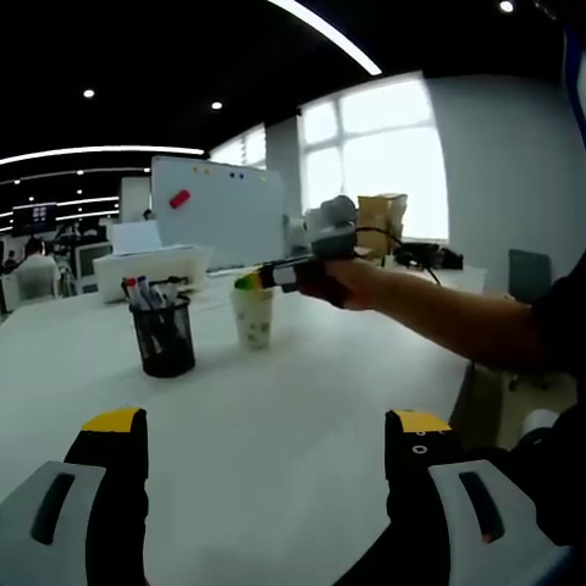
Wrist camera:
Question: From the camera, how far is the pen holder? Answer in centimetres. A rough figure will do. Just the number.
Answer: 31

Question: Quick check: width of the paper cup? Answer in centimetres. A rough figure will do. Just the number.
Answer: 6

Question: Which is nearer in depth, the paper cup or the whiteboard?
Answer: paper cup

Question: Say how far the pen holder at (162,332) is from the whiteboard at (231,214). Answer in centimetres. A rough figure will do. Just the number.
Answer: 120

